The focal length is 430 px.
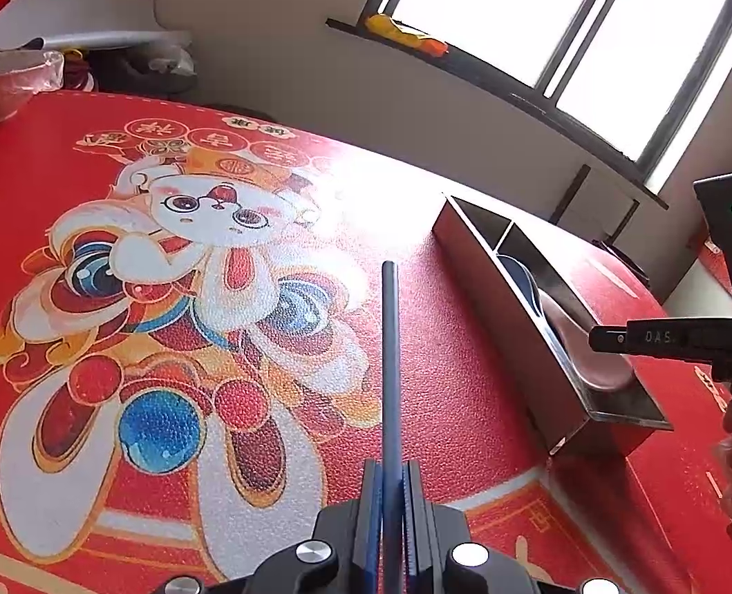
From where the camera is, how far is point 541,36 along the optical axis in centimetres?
124.4

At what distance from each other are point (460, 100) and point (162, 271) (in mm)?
1264

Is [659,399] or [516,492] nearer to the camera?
[516,492]

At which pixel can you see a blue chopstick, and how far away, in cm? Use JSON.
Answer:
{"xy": [391, 351], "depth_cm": 13.7}

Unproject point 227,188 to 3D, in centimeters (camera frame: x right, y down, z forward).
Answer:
(-11.4, -9.2, 33.3)

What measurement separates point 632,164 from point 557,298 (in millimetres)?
1717

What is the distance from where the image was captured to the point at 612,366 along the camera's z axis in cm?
27.2

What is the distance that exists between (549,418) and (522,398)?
0.029 meters

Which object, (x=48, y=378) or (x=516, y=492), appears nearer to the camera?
(x=48, y=378)

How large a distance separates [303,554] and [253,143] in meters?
0.458

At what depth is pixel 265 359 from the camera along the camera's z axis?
0.641ft

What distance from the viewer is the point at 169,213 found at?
10.67 inches

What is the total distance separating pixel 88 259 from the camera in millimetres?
204

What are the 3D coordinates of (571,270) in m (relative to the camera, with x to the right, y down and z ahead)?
(0.278, -0.043, 0.532)

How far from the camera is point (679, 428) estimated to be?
0.308m

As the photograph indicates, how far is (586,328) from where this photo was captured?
30.9cm

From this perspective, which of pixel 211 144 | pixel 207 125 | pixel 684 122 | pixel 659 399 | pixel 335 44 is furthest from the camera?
pixel 684 122

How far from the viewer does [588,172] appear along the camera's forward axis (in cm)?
142.7
